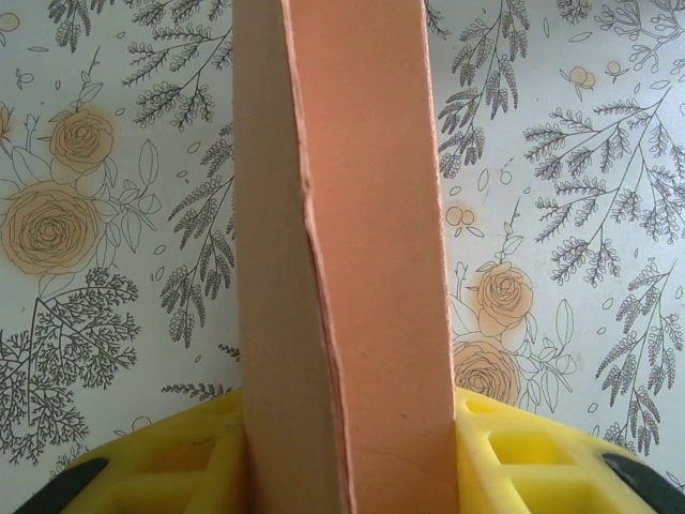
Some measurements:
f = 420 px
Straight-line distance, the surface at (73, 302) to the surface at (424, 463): 16.4 cm.
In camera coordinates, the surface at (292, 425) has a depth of 6.6 cm.
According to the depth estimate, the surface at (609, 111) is 20.7 cm from the camera.
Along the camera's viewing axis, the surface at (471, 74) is 20.4 cm out.
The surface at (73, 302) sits 17.2 cm from the camera.
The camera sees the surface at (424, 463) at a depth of 6.9 cm.
